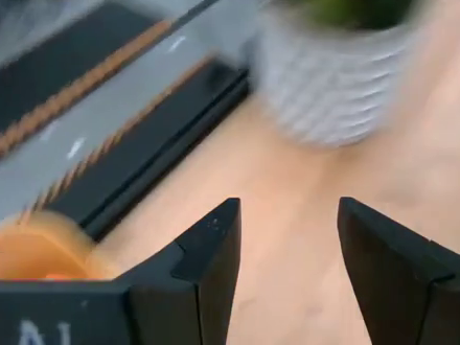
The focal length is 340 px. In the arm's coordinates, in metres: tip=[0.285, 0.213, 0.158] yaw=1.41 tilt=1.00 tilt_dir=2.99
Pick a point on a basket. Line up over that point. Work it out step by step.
Basket: at (20, 251)
Where the gripper would land: (278, 323)
Gap right in the image ≈ -0.156 m
Gap up in the image ≈ 0.027 m
Image right, in the arm's axes = (cos(yaw), sin(yaw)) = (cos(1.41), sin(1.41)) = (0.160, 0.987)
Image up, in the arm's axes = (-sin(yaw), cos(yaw)) = (-0.987, 0.160)
Move = gap right · image right + gap up · image up = -0.156 · (0.160, 0.987) + 0.027 · (-0.987, 0.160) = (-0.052, -0.150) m
Target = tip + move = (0.285, 0.213) + (-0.052, -0.150) = (0.233, 0.063) m
Distance to move = √((-0.052)² + (-0.150)²) = 0.159 m
Lined up before moving (within 0.02 m)? 0.159 ≥ 0.02, so no
